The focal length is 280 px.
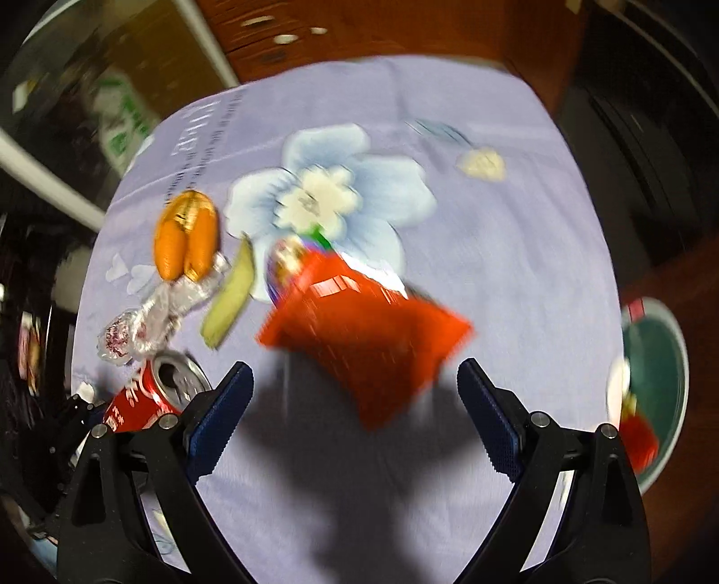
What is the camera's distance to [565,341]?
0.467 feet

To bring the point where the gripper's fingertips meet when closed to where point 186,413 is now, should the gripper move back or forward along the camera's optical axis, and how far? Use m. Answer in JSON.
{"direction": "back", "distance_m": 0.058}

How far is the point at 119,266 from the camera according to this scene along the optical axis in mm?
232

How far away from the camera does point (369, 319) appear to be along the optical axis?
0.14 m

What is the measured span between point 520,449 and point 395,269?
0.13 metres

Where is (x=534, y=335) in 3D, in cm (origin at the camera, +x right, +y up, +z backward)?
(11.4, -2.9, -14.8)

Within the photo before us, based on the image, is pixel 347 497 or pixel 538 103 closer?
pixel 347 497

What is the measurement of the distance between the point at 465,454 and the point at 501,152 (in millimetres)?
230

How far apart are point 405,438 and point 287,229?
165 mm

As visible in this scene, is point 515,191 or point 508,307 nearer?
point 508,307

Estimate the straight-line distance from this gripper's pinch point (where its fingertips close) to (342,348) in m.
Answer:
0.01

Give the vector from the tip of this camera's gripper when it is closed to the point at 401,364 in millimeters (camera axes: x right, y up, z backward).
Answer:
(23, -3, -12)

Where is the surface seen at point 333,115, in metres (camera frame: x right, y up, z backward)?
(-0.022, 0.170, -0.231)

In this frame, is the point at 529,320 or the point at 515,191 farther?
the point at 515,191

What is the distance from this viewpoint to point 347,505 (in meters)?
0.14

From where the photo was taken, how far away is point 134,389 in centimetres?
12.9

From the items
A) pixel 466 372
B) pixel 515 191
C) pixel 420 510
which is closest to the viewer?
pixel 466 372

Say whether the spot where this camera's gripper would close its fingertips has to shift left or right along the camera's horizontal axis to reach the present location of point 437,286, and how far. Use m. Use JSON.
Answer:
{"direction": "right", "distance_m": 0.050}

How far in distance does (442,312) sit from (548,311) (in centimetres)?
8.0

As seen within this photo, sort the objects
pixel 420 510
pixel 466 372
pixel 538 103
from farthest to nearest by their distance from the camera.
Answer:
pixel 538 103, pixel 420 510, pixel 466 372

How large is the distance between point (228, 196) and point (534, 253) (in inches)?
10.01

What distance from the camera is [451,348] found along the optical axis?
14.1cm

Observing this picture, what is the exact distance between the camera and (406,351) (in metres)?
0.14

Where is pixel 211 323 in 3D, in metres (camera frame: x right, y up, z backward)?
(-0.105, -0.024, -0.181)

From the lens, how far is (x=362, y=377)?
0.14 m

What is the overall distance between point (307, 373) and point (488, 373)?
4.41 inches

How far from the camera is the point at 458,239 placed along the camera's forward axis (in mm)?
175
